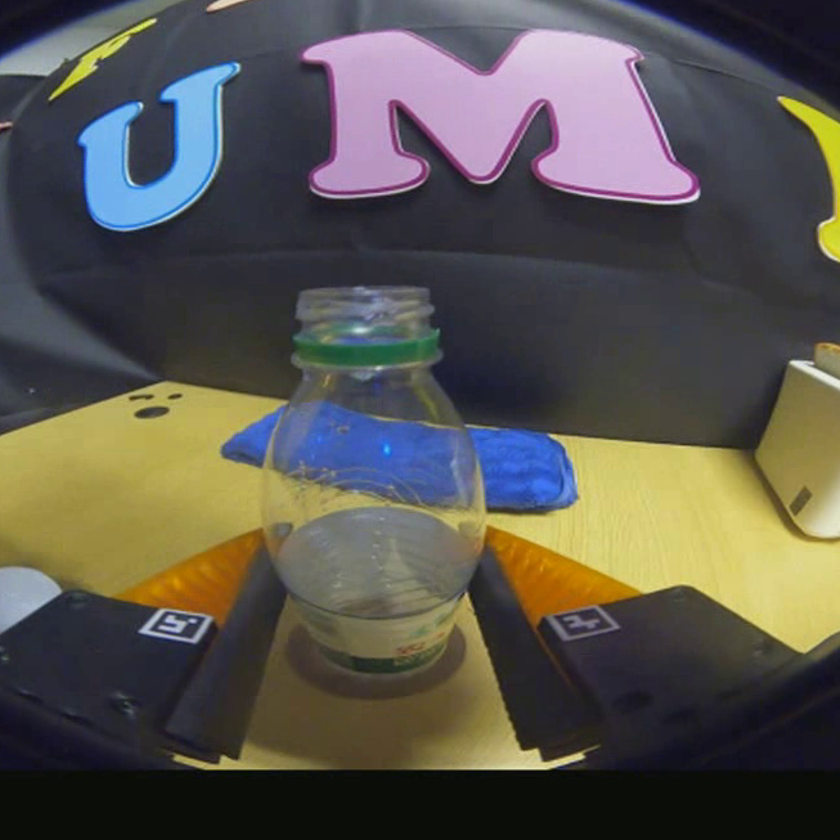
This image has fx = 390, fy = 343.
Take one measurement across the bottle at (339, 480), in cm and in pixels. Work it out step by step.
True size: about 6.1 cm
Opposite edges: (263, 480), (481, 480)
Size in pixels = 481 - 263 = 218 px
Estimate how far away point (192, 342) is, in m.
0.558
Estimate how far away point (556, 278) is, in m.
0.349
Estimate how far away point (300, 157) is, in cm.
34.5
